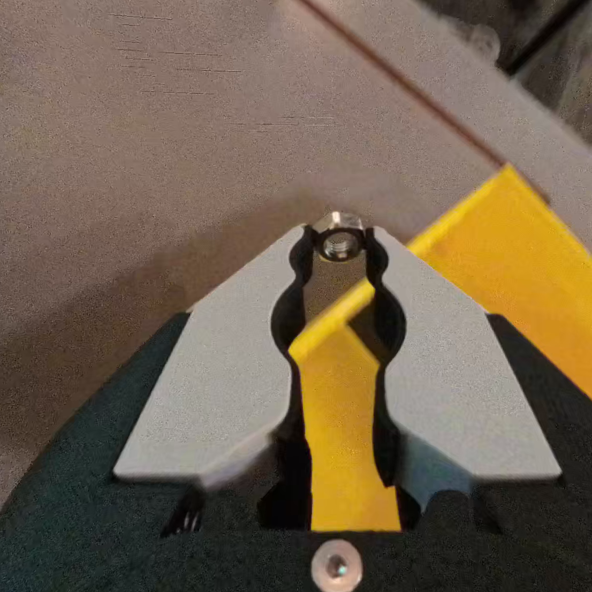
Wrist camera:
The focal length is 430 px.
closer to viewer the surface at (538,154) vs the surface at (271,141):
the surface at (271,141)
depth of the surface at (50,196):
0.300 meters
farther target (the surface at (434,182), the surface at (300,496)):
the surface at (434,182)
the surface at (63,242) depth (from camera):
0.293 meters
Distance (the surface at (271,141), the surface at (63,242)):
0.183 meters
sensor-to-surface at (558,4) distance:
2.275 meters
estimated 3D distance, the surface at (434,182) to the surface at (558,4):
2.831 meters
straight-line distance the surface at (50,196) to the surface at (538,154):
0.529 meters
